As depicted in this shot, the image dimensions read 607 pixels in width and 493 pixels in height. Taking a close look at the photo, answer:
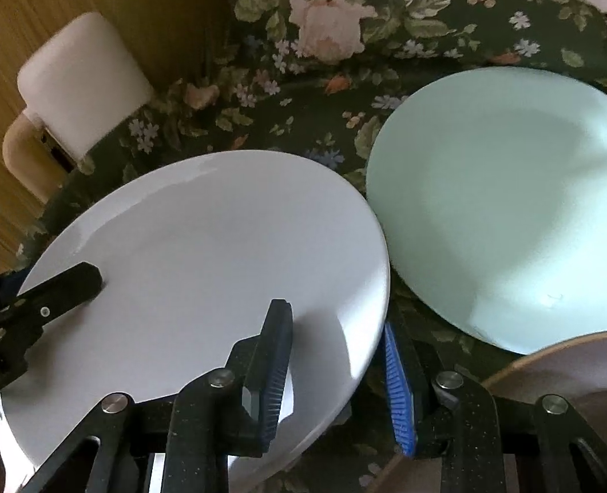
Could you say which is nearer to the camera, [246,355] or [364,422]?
[246,355]

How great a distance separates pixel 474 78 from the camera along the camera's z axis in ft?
0.61

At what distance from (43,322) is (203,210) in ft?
0.33

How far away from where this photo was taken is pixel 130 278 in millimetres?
167

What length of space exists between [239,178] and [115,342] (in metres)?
0.10

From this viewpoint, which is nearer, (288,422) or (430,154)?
(288,422)

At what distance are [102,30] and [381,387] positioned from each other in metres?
0.25

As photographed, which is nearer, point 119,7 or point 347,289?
point 347,289

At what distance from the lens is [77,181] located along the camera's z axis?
0.20m

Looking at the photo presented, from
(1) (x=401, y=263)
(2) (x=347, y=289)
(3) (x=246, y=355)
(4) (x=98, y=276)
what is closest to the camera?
(3) (x=246, y=355)

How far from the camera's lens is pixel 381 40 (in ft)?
0.61

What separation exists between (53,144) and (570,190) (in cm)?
35.6

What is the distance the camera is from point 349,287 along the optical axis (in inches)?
4.68

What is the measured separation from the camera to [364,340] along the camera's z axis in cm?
10.4

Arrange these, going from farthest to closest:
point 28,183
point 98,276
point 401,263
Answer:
point 28,183 → point 98,276 → point 401,263

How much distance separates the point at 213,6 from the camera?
0.27m

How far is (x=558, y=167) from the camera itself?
15.3 centimetres

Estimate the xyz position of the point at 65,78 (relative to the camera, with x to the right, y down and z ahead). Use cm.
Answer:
(-14.8, -9.8, 16.1)

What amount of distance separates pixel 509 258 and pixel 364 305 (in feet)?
0.26

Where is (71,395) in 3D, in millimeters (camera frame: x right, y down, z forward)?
(-110, 71, 130)

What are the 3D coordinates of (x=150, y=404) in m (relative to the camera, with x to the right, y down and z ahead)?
(-0.037, 0.038, 0.074)

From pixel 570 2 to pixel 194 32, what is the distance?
293 millimetres

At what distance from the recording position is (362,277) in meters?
0.12
